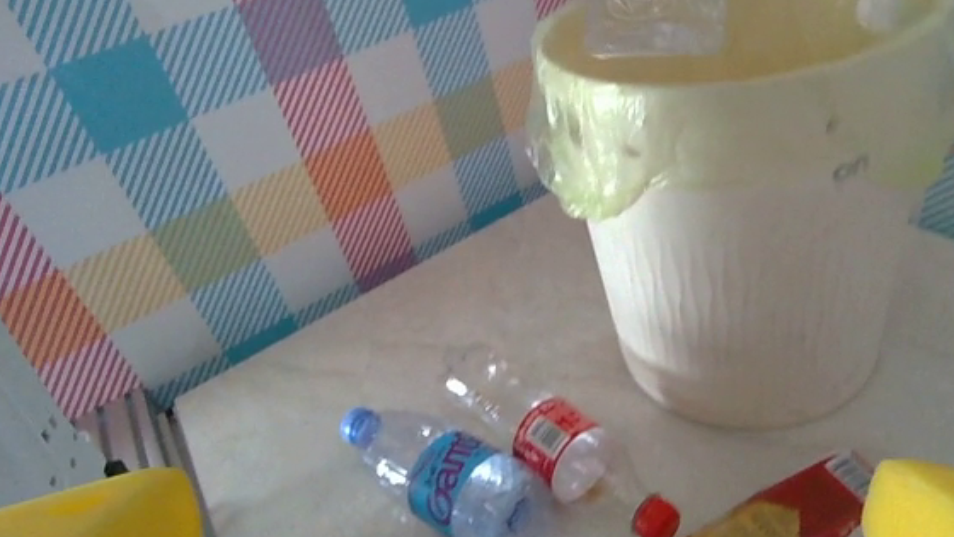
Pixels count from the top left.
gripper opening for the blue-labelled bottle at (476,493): 0.066 m
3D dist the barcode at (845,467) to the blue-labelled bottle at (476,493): 0.238 m
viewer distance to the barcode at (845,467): 0.409 m
